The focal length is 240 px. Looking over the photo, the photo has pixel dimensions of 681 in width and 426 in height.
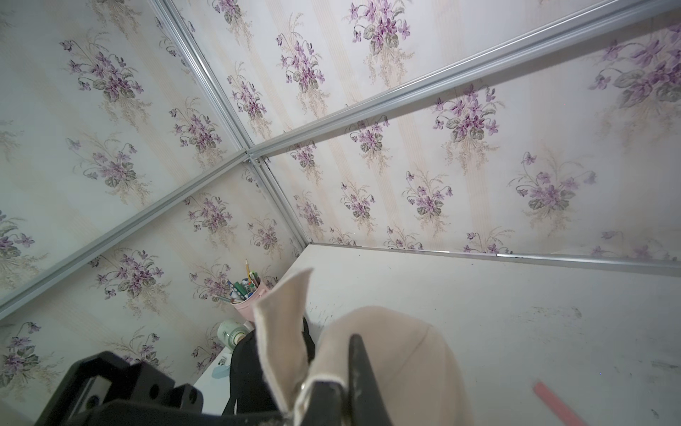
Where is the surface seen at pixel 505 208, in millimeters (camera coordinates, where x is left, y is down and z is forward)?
(-353, -5, 516)

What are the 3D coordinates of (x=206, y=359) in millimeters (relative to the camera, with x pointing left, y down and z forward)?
(408, 413, 715)

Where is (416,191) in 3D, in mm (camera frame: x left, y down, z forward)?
(-188, -48, 605)

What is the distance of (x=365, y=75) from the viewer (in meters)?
0.51

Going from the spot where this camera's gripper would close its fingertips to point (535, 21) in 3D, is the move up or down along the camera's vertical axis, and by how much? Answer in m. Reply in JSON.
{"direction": "up", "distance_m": 0.306}

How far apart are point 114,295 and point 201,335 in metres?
0.25

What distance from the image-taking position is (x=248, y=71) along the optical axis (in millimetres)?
651

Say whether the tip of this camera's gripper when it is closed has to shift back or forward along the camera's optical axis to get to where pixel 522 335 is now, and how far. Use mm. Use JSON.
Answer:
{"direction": "forward", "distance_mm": 306}

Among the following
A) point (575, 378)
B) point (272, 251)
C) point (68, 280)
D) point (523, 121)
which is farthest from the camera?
point (272, 251)

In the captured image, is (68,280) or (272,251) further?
(272,251)

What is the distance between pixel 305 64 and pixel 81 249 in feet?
2.04

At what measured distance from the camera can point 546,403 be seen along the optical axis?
0.33 meters

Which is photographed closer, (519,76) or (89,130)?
(519,76)

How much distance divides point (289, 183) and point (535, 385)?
0.76m

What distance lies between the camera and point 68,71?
51.9 cm

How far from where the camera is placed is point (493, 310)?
452 mm

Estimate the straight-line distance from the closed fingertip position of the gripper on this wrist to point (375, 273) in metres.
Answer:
0.58

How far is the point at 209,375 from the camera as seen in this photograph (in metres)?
0.62

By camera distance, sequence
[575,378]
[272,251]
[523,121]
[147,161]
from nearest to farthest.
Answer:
[575,378] → [523,121] → [147,161] → [272,251]

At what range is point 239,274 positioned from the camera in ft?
2.62

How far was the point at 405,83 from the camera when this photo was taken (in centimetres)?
44.3

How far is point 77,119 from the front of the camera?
0.53 metres

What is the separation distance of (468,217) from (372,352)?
553 mm

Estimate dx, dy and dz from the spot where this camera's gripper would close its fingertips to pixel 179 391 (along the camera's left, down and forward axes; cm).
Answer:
(9.7, 4.9, 4.6)

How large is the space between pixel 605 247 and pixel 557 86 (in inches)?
12.34

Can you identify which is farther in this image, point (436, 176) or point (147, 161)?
point (147, 161)

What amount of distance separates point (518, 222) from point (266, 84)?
694 millimetres
